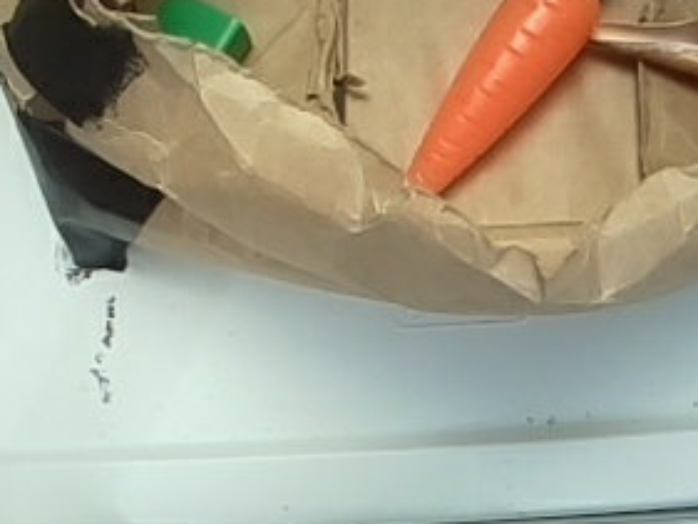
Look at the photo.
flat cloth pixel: No flat cloth in view
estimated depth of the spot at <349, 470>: 274 mm
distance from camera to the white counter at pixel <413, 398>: 277 mm
